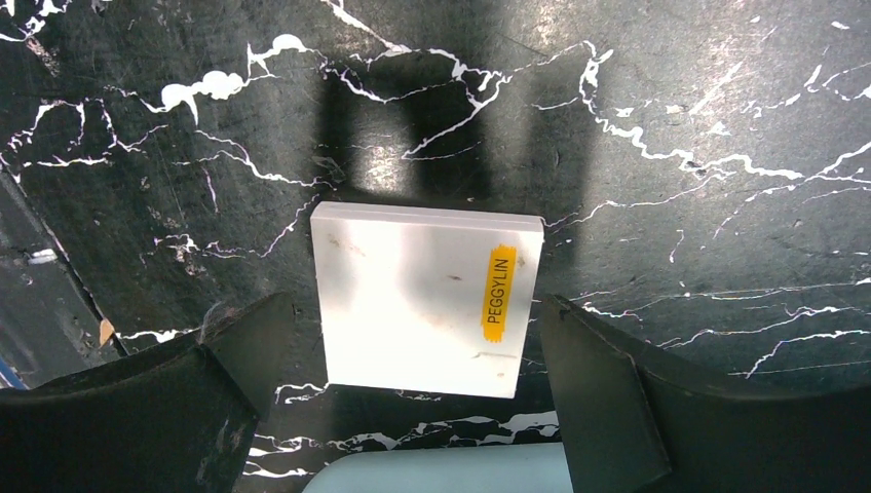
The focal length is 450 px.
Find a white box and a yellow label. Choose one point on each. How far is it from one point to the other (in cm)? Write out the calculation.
White box: pixel (427, 271), depth: about 15.1 cm
Yellow label: pixel (503, 256), depth: about 14.6 cm
Difference across the image: about 2.6 cm
Depth difference = 15.1 - 14.6 = 0.5 cm
Straight-line distance = sqrt(difference across the image^2 + depth difference^2) = sqrt(2.6^2 + 0.5^2) = 2.6 cm
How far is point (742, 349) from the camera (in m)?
0.174
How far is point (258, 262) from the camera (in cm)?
17.1
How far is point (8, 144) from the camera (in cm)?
15.4
